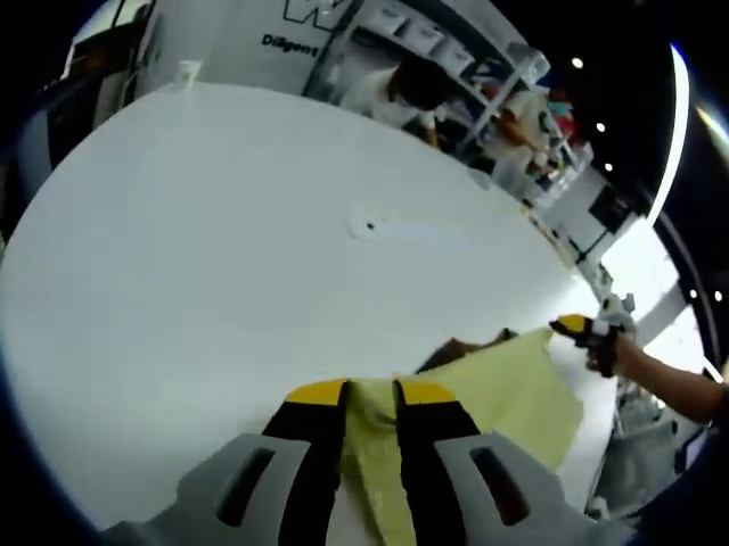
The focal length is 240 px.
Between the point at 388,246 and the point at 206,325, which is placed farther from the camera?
the point at 388,246

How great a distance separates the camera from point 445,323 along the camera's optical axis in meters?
0.28

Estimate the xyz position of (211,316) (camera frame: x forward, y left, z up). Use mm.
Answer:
(147, 115, -31)

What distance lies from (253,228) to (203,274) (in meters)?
0.07

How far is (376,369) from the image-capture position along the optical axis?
196mm

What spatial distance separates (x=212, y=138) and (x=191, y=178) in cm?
11.0

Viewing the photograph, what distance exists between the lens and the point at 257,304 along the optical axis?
175 mm

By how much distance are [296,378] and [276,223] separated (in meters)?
0.15

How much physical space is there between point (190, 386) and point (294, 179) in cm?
27.3

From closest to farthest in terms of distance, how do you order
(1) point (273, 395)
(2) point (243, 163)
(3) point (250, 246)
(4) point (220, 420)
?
(4) point (220, 420)
(1) point (273, 395)
(3) point (250, 246)
(2) point (243, 163)

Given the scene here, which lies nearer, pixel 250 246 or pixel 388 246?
pixel 250 246

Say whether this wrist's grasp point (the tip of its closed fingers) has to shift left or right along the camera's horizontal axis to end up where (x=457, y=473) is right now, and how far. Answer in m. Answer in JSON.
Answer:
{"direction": "right", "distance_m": 0.026}

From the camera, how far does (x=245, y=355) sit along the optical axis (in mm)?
147

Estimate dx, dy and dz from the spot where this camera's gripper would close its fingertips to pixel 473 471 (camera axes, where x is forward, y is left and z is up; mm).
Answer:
(-79, -30, -3)

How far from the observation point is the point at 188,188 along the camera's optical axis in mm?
192

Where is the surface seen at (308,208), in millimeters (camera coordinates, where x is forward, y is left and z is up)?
(275, 74, 78)

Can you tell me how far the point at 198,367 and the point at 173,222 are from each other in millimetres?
135

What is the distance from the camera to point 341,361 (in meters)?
0.18

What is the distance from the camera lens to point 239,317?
160mm

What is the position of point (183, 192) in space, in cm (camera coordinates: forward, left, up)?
(18.6, 19.3, 8.5)

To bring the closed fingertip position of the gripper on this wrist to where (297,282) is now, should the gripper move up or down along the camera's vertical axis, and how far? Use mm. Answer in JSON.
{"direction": "up", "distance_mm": 43}

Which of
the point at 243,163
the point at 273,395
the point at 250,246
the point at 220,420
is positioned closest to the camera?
the point at 220,420

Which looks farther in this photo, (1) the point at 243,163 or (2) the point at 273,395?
(1) the point at 243,163

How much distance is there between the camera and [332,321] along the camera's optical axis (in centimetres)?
20.3

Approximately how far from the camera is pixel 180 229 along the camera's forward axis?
16.6cm

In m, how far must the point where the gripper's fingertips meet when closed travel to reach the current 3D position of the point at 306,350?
0.07

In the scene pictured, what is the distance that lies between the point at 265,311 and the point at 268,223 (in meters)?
0.10
